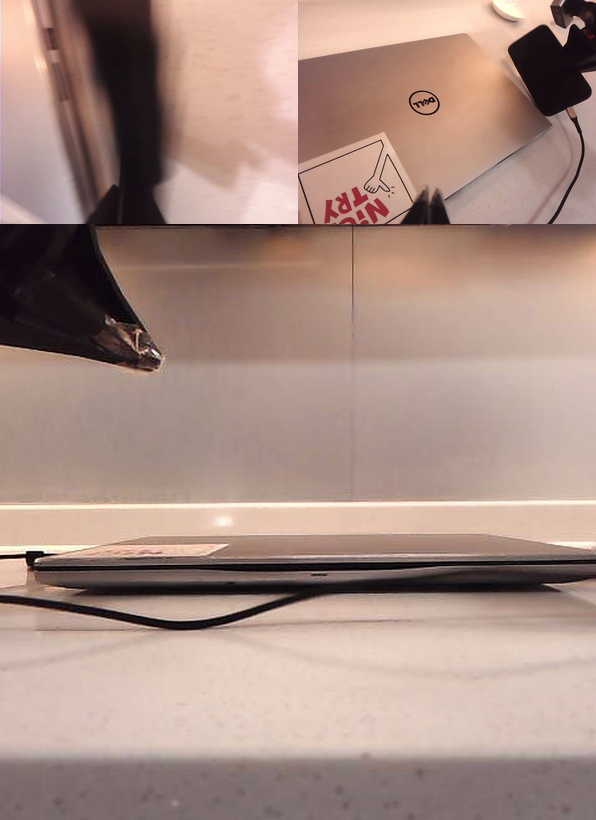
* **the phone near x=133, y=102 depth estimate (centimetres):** 11.4
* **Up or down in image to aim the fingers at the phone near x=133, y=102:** up
